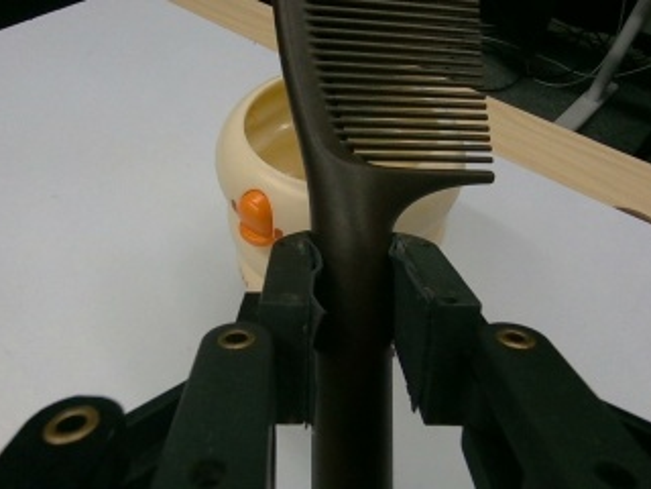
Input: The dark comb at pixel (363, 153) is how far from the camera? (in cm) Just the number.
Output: 9.9
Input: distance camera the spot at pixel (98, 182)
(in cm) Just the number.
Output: 29.4
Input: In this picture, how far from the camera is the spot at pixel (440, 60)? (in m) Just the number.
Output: 0.108
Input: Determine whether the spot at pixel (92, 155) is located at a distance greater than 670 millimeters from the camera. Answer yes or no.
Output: no
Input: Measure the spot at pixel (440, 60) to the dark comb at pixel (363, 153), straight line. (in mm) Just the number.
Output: 32
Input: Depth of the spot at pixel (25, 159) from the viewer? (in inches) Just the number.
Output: 12.1
